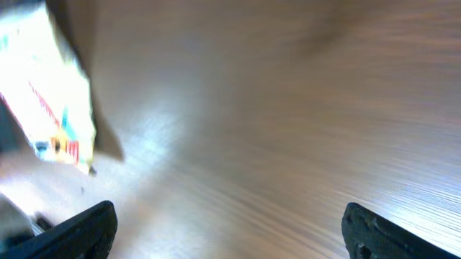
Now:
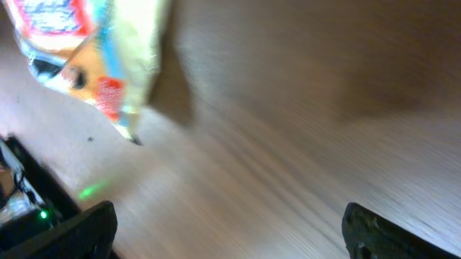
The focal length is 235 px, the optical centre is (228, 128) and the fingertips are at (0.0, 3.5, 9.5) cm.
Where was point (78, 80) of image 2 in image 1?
[56, 145]
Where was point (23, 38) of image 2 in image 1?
[29, 138]
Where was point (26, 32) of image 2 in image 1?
[30, 134]
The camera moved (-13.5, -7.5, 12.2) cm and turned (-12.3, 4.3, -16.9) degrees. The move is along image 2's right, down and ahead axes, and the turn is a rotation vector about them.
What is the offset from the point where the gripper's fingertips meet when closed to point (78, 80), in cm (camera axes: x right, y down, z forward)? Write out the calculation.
In image 1: (56, 145)
Lens distortion: too large to triangulate
Depth ≈ 16.1 cm
Right of the camera ≈ -10.4 cm
Down from the camera ≈ -3.4 cm
From the fingertips = (right, down, depth) - fingertips = (-10.4, -3.4, 16.1) - (0.0, 3.5, 9.5) = (-10.4, -6.9, 6.6) cm
Is that point where the fingertips would close? no
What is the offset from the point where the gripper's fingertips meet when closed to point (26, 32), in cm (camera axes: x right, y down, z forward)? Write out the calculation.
In image 1: (30, 134)
Lens distortion: small, but the parallax is too slight for a reliable depth
Depth ≈ 15.7 cm
Right of the camera ≈ -13.7 cm
Down from the camera ≈ -6.5 cm
From the fingertips = (right, down, depth) - fingertips = (-13.7, -6.5, 15.7) - (0.0, 3.5, 9.5) = (-13.7, -10.0, 6.2) cm
Is that point where the fingertips would close? no
